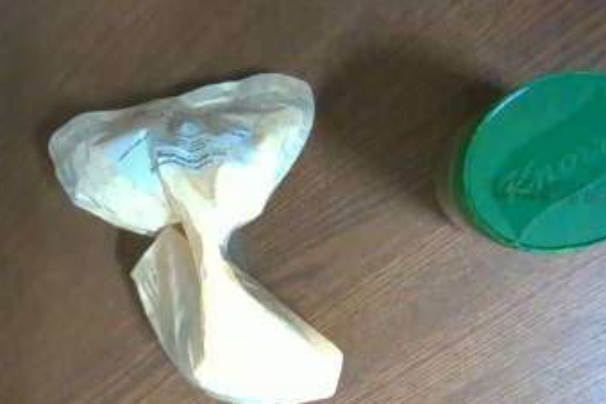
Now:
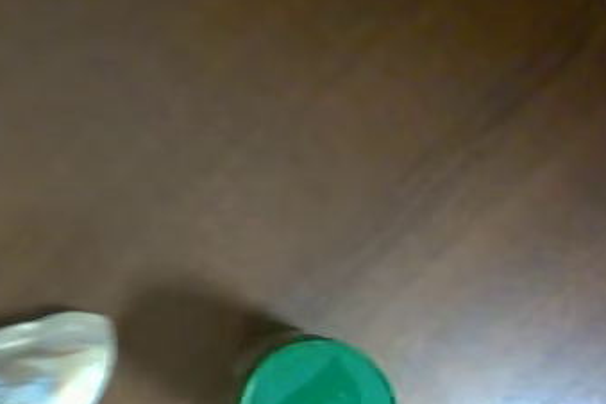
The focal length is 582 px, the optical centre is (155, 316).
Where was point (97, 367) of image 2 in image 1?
[296, 128]
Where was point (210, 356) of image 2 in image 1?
[420, 131]
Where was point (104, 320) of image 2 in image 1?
[305, 86]
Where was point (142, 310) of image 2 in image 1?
[346, 77]
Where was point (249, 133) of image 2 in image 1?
out of view
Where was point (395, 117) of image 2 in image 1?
out of view
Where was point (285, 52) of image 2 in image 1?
out of view
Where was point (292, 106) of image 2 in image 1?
out of view
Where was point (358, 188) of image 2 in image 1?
out of view
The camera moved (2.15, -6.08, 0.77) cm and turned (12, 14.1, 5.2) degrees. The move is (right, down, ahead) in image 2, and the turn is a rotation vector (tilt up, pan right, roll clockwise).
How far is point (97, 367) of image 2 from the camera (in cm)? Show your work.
In image 1: (296, 128)
Lens distortion: small
Corrected for the turn = (296, 128) rotated by (-12, -14.1, -5.2) degrees = (136, 254)
Disparity in y = 254 - 367 = -113 px
Pixels from centre = 254 - 316 = -62 px
Depth = (focal length · move down - pixels from centre · move ahead) / disparity = (582 · (-6.08) - (-62) · 0.77) / (-113) = (-3538.56 - (-47.74)) / (-113) = -3490.82 / (-113) = 30.9 cm
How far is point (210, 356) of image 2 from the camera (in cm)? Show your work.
In image 1: (420, 131)
Lens distortion: small
Corrected for the turn = (420, 131) rotated by (-12, -14.1, -5.2) degrees = (244, 253)
Disparity in y = 253 - 356 = -103 px
Pixels from centre = 253 - 316 = -63 px
Depth = (focal length · move down - pixels from centre · move ahead) / disparity = (582 · (-6.08) - (-63) · 0.77) / (-103) = (-3538.56 - (-48.51)) / (-103) = -3490.05 / (-103) = 33.9 cm
